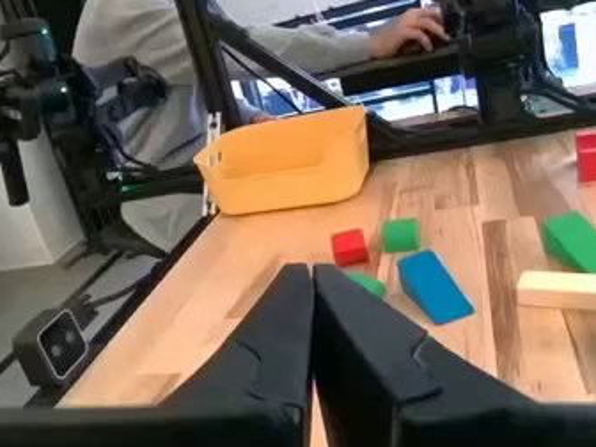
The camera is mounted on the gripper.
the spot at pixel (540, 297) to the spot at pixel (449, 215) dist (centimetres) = 17.6
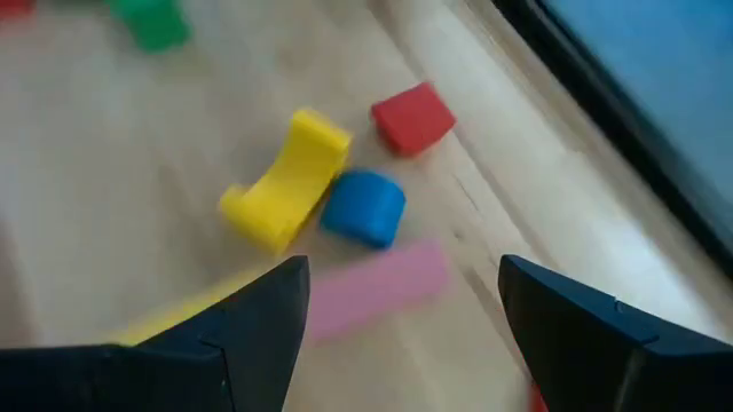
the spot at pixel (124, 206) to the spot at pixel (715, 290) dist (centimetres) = 31.2
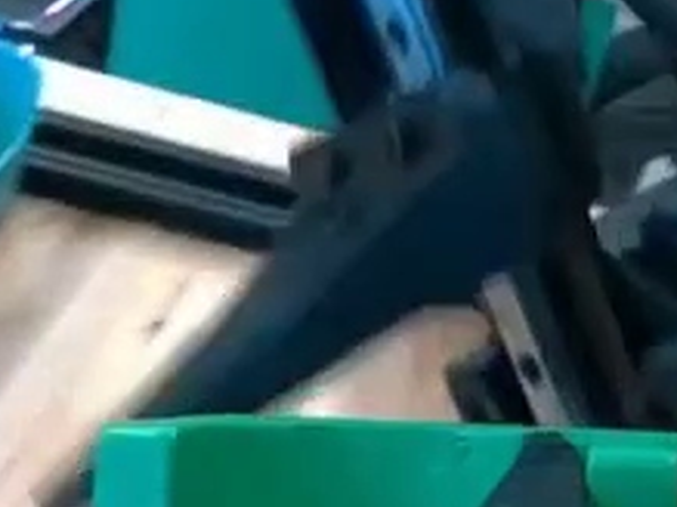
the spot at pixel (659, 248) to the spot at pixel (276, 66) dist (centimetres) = 144.4
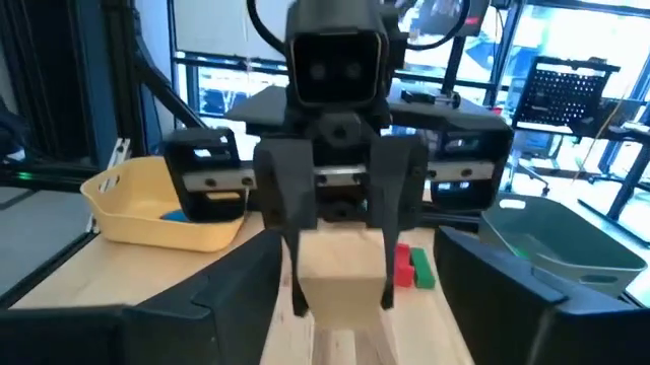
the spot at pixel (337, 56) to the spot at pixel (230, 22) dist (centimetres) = 291.7
